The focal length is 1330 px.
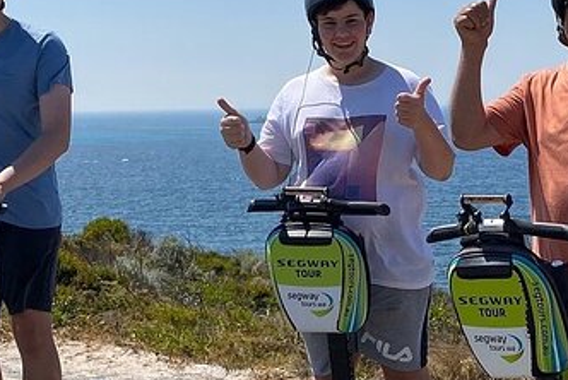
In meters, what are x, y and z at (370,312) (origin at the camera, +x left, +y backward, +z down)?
(-0.30, -4.63, 0.43)

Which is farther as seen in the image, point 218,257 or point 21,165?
point 218,257

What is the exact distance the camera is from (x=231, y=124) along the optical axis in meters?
4.57

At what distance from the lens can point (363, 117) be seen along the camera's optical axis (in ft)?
15.0

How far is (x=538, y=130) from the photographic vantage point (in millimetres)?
4039

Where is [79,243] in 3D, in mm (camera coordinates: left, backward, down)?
(3078, -20060, 811)

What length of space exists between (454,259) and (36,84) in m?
1.99

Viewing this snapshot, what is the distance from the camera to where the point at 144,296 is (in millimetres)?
13116

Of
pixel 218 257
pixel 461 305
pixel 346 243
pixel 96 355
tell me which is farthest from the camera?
pixel 218 257

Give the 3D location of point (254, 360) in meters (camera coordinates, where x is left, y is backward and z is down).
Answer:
(0.20, -8.85, 1.13)

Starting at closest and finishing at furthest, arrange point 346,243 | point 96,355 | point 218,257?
point 346,243 < point 96,355 < point 218,257

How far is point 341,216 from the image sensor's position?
15.0ft

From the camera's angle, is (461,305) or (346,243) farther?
(346,243)

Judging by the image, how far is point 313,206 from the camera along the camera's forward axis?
14.4 feet

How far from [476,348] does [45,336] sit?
2.11 metres

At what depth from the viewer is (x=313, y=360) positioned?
4733 mm

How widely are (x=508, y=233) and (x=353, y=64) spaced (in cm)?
116

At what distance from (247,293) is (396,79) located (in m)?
10.8

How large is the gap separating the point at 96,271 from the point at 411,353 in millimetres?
10139

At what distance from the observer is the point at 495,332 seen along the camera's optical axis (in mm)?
3619

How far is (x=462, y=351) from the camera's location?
8362mm

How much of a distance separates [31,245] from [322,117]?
50.3 inches

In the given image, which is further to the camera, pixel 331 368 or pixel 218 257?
pixel 218 257
